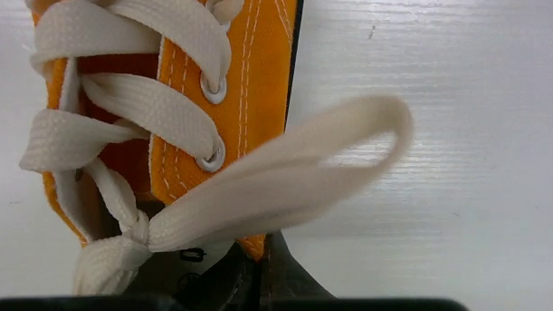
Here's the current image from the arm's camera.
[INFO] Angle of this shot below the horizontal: 72 deg
